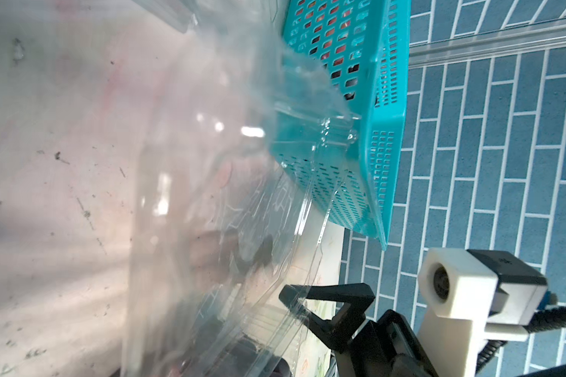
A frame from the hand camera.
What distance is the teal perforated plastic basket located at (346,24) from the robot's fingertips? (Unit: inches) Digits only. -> 8.8
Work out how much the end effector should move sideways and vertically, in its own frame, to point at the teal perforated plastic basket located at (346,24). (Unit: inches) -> 2.4 to the right, 4.9 up
